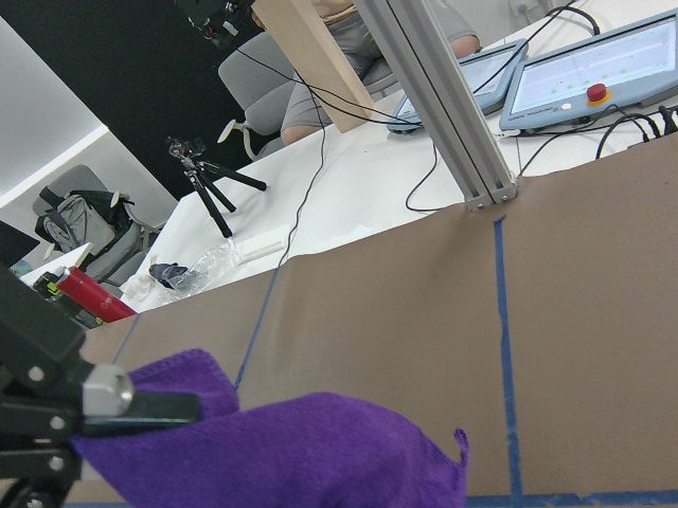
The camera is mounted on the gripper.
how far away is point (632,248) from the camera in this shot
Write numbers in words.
Fifty centimetres
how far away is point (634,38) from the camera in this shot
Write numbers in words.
Eighty-five centimetres
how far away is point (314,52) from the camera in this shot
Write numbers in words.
One hundred twenty-one centimetres
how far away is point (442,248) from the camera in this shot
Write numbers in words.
Sixty-seven centimetres
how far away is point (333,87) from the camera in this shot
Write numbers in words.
One hundred twenty-seven centimetres
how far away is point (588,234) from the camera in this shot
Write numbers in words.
Fifty-five centimetres
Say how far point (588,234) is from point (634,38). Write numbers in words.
Fifty-three centimetres
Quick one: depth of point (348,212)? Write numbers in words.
One hundred eight centimetres
